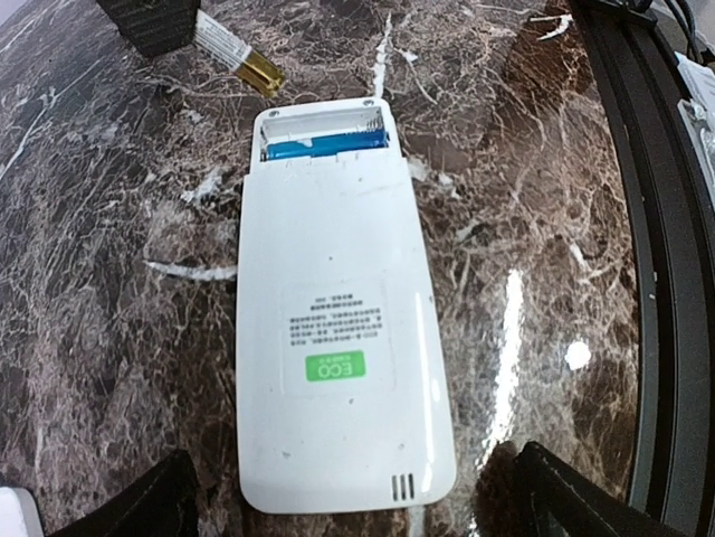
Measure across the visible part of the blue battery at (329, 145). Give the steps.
Physical size ≈ 4.2 cm
Edge pixels: (266, 153), (387, 138)
Size in the image = √((387 − 266)² + (153 − 138)²) = 122 px
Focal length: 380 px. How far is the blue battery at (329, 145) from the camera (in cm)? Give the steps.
Distance from the camera = focal length × physical size ÷ size in the image = 380 × 4.2 ÷ 122 = 13.1 cm
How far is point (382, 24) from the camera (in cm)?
18.2
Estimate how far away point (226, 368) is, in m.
0.113
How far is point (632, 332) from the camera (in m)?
0.107
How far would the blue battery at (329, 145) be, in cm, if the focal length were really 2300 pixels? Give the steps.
Distance from the camera = focal length × physical size ÷ size in the image = 2300 × 4.2 ÷ 122 = 79.2 cm
